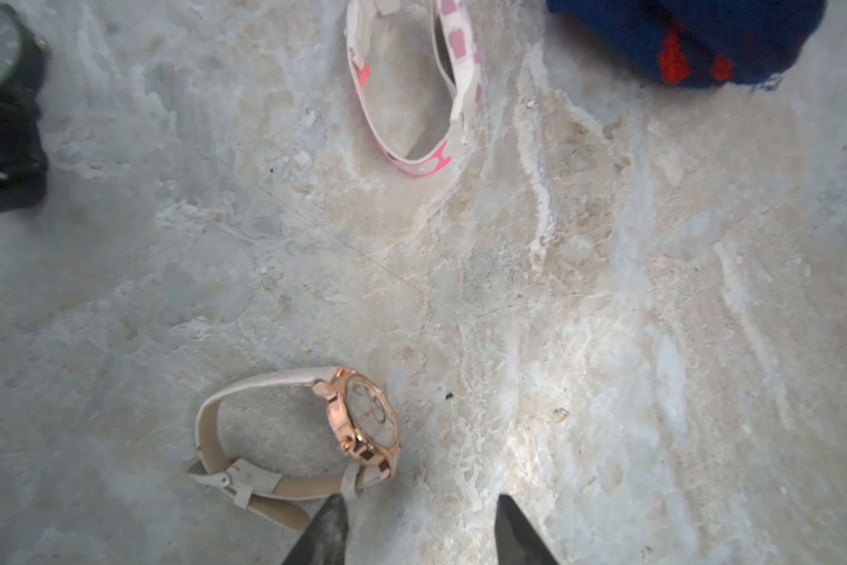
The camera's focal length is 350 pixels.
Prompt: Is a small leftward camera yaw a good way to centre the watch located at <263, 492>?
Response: yes

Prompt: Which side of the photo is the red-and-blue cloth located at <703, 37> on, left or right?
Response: right

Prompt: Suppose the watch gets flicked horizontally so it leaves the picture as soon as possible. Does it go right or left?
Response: left

